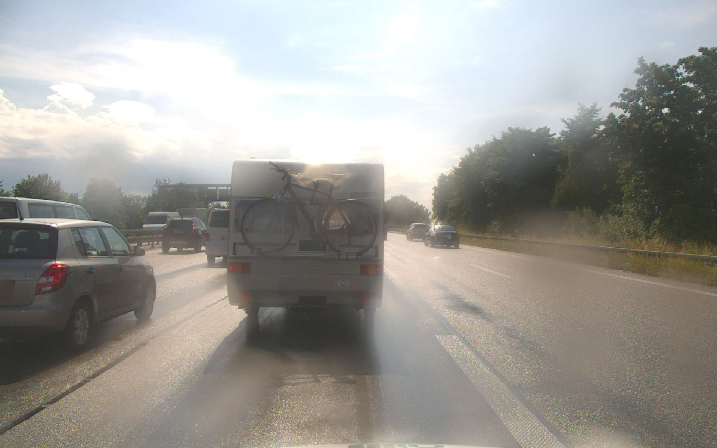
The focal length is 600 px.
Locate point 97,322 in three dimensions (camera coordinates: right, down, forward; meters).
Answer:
(-3.23, 1.18, 7.29)

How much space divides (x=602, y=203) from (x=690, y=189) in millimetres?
15205

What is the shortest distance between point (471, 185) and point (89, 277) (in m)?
60.7

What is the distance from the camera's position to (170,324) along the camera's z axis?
351 inches

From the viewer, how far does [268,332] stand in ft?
26.7

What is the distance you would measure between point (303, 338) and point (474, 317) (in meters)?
3.25

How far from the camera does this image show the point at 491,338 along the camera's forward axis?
26.6 feet

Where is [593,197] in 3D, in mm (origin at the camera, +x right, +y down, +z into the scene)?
(15189, -1448, 39870)

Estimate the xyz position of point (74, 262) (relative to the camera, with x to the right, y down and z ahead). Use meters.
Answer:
(-3.26, 0.45, 6.76)

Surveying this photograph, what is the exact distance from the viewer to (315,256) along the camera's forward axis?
25.1 ft

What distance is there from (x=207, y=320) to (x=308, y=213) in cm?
280

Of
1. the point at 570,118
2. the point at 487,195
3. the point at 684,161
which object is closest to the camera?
the point at 684,161

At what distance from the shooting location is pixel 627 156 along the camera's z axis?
27.3 metres

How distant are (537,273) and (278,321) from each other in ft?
43.8

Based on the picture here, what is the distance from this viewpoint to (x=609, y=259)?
23600mm

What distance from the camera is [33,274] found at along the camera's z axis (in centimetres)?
619

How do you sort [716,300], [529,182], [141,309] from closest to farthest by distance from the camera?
[141,309]
[716,300]
[529,182]

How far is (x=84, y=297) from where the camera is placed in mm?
6899

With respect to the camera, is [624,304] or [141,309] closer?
[141,309]

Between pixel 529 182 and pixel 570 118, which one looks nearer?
pixel 570 118

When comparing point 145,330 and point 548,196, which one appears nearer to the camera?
point 145,330

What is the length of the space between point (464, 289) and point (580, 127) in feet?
105

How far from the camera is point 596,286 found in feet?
50.9
